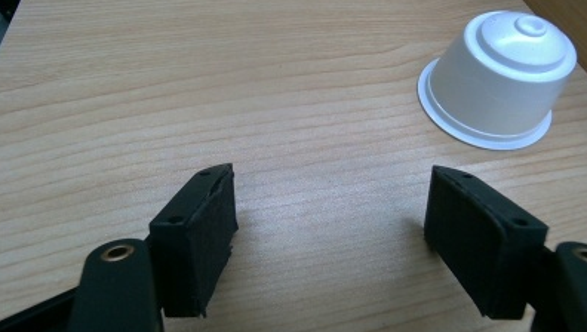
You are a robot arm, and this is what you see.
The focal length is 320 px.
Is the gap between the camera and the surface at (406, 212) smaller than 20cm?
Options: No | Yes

Yes

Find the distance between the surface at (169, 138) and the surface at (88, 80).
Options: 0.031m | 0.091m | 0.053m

0.053m

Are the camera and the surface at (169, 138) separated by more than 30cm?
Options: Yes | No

No

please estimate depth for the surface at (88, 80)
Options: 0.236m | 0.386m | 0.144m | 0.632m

0.144m

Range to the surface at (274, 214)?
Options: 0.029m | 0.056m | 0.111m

0.111m

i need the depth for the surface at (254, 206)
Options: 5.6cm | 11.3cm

11.3cm

